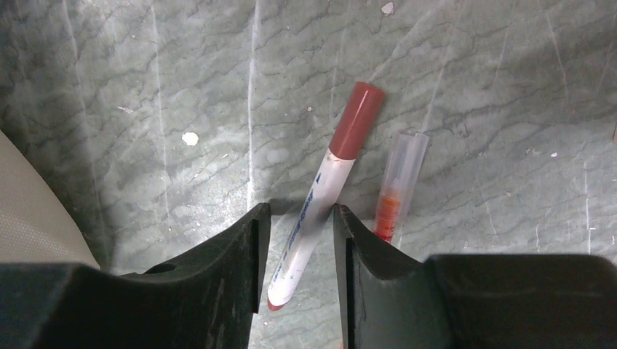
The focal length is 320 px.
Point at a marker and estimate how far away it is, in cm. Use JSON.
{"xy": [325, 185], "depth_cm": 14.0}
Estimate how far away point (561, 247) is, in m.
0.154
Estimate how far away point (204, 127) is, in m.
0.139
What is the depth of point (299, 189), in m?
0.149
